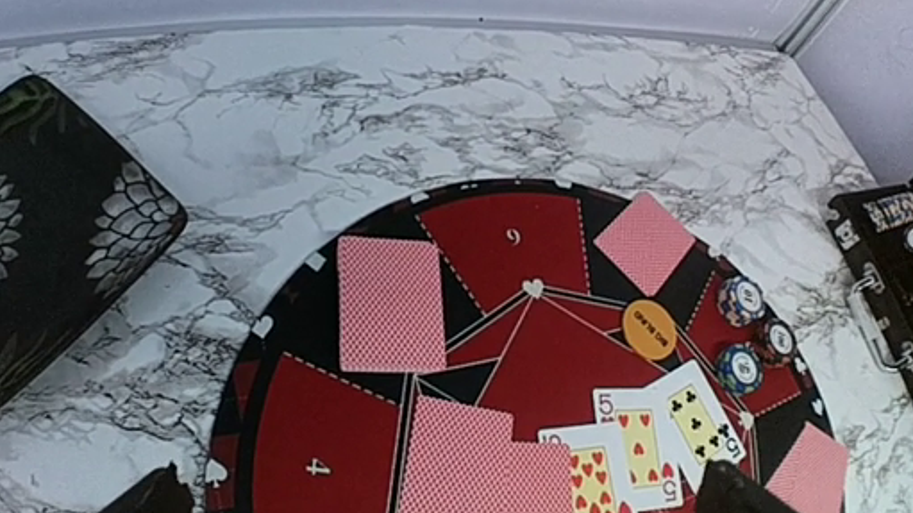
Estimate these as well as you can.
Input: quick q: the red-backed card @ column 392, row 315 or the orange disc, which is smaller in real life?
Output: orange disc
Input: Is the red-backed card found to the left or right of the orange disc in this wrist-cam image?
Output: left
